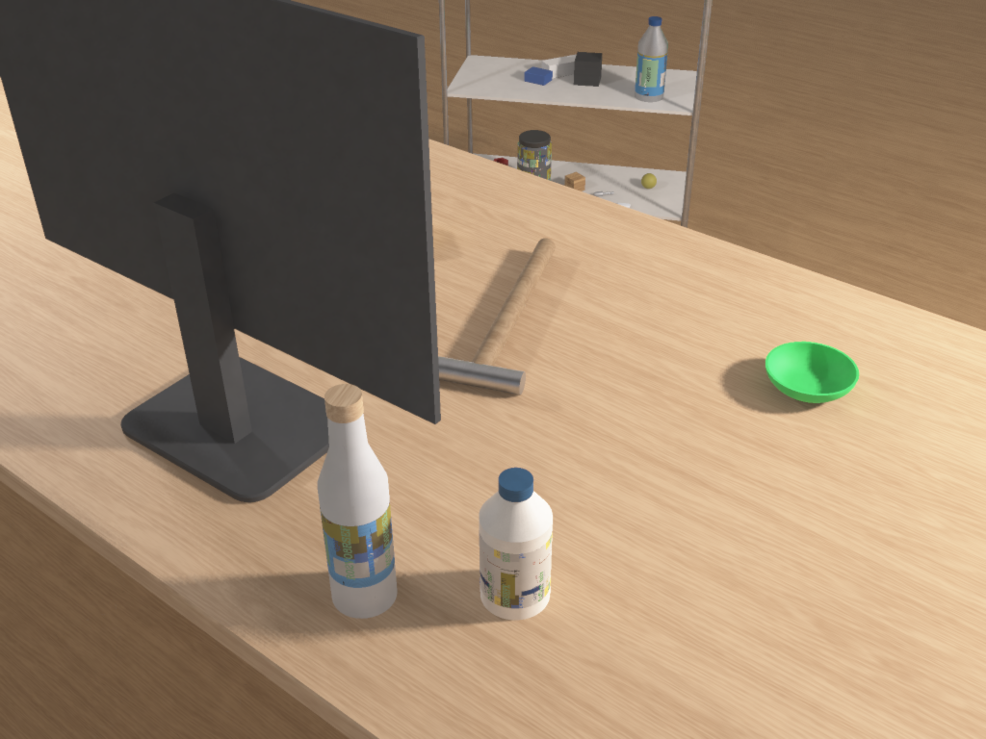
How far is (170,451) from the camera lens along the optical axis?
1.180 metres

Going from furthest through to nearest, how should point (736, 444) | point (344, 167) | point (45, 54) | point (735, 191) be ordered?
point (735, 191) → point (736, 444) → point (45, 54) → point (344, 167)

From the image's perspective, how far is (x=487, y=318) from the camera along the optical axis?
1399 mm

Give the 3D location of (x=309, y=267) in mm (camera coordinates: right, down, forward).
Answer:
(-164, -91, 1003)

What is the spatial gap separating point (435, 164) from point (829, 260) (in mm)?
1722

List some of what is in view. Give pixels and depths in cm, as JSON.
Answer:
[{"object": "hammer", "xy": [500, 334], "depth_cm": 132.8}]

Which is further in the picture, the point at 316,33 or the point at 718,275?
the point at 718,275

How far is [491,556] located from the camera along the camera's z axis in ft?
3.176

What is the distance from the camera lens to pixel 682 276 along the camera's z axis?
147.5 centimetres

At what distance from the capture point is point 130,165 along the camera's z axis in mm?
1098

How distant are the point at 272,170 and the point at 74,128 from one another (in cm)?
29.0

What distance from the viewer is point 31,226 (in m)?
1.595

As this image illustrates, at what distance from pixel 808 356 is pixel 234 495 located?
2.191 feet

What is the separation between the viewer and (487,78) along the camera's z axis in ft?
9.041

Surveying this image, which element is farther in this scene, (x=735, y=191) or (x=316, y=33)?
(x=735, y=191)

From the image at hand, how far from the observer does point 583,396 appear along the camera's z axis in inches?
49.91

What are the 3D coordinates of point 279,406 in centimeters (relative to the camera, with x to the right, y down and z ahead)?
(-23.7, 4.1, 124.1)

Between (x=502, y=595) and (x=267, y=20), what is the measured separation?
521 millimetres
